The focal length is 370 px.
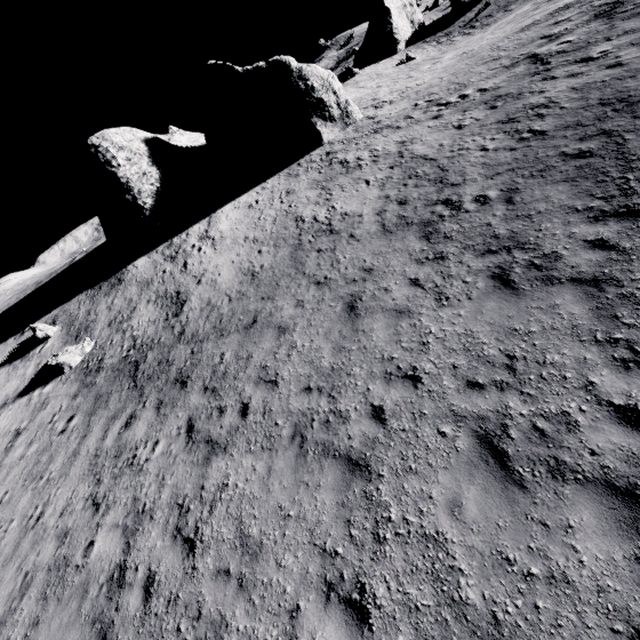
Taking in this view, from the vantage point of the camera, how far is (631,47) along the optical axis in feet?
42.1

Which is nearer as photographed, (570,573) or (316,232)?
(570,573)

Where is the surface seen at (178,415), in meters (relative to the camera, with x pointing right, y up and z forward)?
(-4.34, -2.96, 11.37)

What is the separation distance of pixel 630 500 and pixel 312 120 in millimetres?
26244

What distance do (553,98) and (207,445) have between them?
16.6 meters

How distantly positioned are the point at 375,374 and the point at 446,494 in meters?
3.17

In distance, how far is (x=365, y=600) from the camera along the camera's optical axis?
523 centimetres

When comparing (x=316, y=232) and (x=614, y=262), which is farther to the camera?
(x=316, y=232)

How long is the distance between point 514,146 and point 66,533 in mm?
17950

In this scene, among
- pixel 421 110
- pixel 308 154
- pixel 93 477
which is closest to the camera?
pixel 93 477

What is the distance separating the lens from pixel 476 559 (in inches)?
191

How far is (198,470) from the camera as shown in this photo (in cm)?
917

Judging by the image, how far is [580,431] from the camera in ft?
17.2

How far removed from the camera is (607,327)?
6147 millimetres

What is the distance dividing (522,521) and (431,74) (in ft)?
103

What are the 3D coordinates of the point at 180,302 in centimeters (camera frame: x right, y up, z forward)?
(-668, 83, 1776)

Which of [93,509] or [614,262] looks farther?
[93,509]

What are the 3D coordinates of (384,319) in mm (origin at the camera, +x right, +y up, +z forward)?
(1705, 8, 9562)

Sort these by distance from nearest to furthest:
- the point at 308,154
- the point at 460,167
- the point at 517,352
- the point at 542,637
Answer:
the point at 542,637, the point at 517,352, the point at 460,167, the point at 308,154

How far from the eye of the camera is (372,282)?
1111cm

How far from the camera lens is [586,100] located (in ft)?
39.2

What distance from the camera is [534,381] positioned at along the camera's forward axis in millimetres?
6197

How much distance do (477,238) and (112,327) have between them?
57.4ft
